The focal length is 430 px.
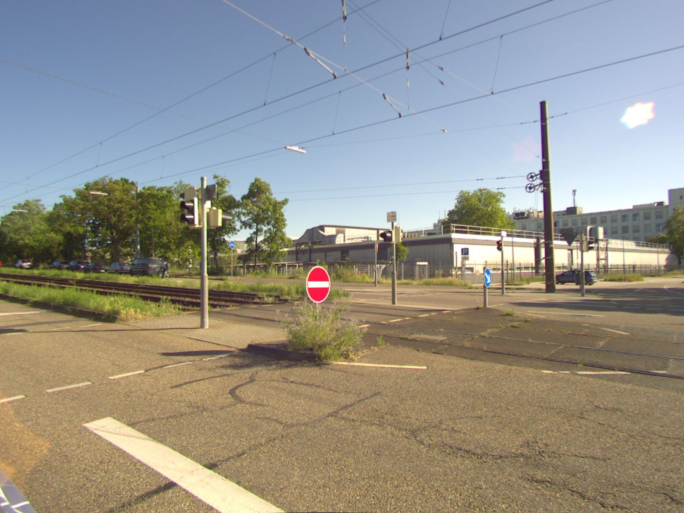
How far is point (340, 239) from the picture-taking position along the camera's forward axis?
68548 mm

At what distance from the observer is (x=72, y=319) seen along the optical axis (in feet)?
36.6

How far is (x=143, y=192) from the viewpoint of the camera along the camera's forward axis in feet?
181

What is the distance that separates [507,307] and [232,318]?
9.50 m

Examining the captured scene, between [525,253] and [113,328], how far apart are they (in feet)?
197

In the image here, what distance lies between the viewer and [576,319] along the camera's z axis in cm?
1137

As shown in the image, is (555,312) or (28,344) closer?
(28,344)

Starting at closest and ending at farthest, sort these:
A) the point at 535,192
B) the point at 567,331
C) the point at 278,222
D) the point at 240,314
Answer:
1. the point at 567,331
2. the point at 240,314
3. the point at 535,192
4. the point at 278,222

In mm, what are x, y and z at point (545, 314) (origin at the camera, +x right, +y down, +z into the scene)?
(5864, 1626, 12596)

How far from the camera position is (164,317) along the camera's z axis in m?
10.8

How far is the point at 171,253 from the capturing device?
60.9 m

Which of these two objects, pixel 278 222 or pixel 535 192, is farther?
pixel 278 222

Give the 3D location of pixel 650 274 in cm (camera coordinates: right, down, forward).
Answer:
(3516, 197, 5024)

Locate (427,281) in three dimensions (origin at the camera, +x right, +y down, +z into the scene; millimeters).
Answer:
(6716, 1959, 33984)

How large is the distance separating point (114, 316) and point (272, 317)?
3.94 metres

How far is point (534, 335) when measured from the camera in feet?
28.4

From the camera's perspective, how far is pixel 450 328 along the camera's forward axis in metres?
9.39

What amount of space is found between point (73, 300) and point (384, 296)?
44.2 ft

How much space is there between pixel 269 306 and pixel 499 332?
7401 mm

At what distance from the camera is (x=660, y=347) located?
7376 millimetres

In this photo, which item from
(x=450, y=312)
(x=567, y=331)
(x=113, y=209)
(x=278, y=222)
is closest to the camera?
(x=567, y=331)

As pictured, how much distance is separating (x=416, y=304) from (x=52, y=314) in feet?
39.5

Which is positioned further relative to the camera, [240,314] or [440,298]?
[440,298]
